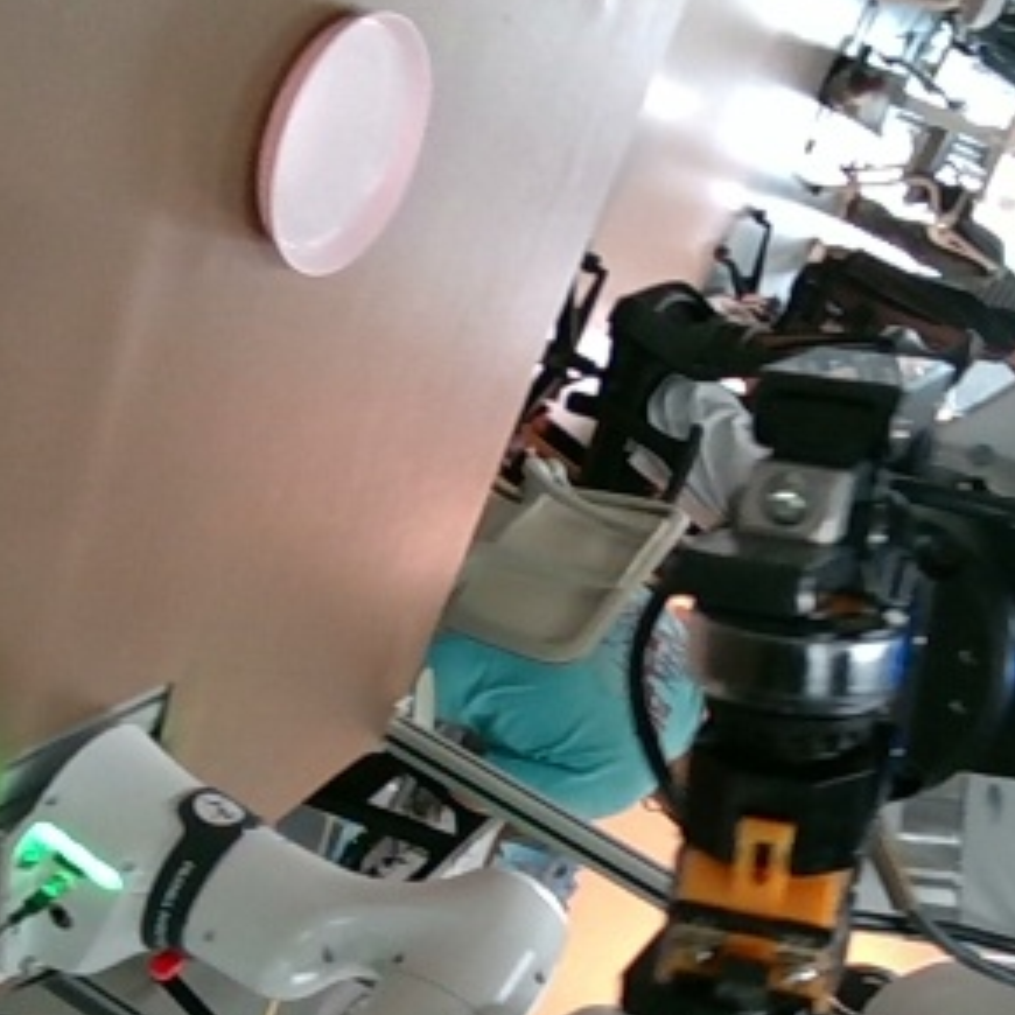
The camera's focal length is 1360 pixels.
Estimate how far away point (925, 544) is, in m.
0.37
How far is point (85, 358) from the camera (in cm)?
83.1
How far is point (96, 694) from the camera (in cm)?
103.5
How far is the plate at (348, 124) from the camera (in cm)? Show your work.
True size ≈ 18.2 cm
Edges: (300, 268), (386, 12)
Apparent size = √((386 − 300)² + (268 − 12)²) = 270 px
Distance from the camera = focal length × true size ÷ apparent size = 1360 × 18.2 ÷ 270 = 91.7 cm
